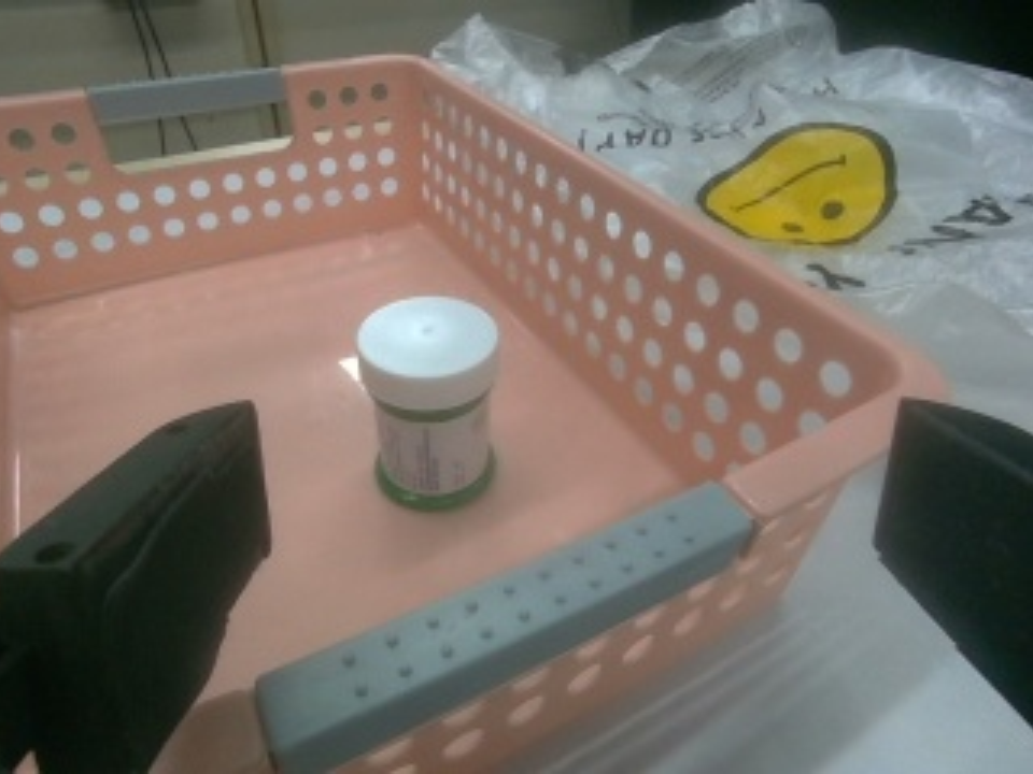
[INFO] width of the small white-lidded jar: 1.3in
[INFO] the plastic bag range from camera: 15.4in
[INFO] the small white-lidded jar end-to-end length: 2.6in
